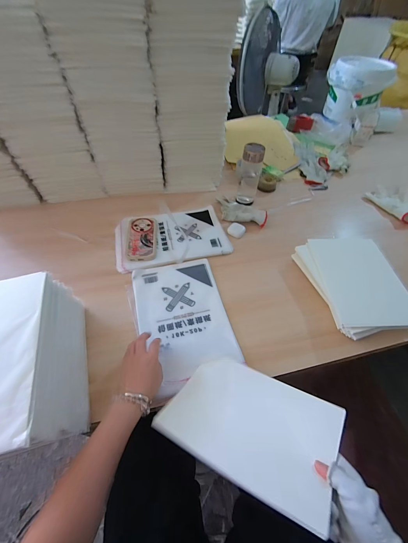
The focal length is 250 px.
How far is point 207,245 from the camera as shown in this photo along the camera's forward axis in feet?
2.368

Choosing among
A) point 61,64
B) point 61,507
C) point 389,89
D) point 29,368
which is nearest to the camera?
point 61,507

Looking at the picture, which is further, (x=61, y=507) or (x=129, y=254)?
(x=129, y=254)

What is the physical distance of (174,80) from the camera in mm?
593

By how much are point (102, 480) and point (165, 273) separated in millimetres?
432

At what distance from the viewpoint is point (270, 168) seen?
0.914 m

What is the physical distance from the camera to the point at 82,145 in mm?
678

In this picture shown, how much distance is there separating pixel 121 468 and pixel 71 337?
26.4 centimetres

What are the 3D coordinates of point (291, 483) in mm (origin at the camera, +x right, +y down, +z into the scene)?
(118, 287, 335)

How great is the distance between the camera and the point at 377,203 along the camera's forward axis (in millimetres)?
826

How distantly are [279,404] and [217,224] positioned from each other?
0.519 metres

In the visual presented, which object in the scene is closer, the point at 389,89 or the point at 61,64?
the point at 61,64

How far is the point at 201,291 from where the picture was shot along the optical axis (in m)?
0.629

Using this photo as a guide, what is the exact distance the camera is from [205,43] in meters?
0.540

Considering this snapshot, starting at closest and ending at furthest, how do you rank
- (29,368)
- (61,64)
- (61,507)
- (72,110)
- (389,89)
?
(61,507) < (29,368) < (61,64) < (72,110) < (389,89)

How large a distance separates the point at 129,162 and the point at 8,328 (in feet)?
1.938

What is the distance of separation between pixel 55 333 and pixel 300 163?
3.256ft

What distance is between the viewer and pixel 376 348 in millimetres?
543

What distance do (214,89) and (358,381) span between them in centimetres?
108.2

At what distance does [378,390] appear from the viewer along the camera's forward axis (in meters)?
0.862

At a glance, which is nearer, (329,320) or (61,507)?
(61,507)

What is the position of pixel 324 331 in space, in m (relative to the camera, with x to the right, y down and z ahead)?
(0.284, 0.142, 0.584)

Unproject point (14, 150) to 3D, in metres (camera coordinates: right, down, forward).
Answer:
(-0.501, -0.321, 0.656)
